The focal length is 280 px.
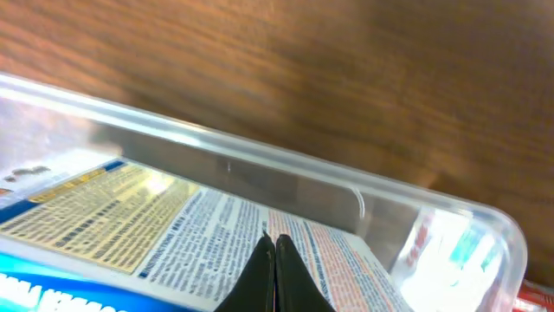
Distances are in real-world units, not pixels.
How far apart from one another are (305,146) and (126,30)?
13.7 centimetres

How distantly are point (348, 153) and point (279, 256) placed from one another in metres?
0.128

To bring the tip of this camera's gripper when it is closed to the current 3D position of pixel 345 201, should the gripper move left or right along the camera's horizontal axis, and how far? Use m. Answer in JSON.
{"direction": "right", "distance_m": 0.050}

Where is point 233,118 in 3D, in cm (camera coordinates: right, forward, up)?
(-2.7, 18.7, 2.4)

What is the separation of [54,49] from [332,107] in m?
0.183

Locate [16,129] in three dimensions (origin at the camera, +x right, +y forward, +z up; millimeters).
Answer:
(-167, 180, 16)

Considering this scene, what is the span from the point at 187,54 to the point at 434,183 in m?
0.192

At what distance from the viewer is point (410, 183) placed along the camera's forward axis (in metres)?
0.198

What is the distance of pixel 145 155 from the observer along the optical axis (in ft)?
0.612

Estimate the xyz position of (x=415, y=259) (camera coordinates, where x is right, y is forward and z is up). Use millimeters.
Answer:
(93, 185, -69)

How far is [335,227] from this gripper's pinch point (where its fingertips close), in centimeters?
11.4

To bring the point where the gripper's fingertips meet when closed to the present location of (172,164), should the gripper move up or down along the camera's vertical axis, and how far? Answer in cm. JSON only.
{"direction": "up", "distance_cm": 2.9}

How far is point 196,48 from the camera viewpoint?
0.593ft

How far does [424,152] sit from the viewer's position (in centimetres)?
19.6

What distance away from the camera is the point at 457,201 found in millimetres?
201

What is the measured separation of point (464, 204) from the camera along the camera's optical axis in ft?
0.660

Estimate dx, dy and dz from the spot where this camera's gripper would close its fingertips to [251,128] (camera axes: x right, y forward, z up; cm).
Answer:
(-1.5, 9.3, 5.2)

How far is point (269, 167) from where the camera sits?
0.628 feet

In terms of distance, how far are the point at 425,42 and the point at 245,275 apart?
0.193 metres

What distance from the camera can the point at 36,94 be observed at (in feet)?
0.585

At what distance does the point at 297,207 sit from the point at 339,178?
0.036 metres

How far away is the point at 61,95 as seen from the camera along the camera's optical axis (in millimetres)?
179
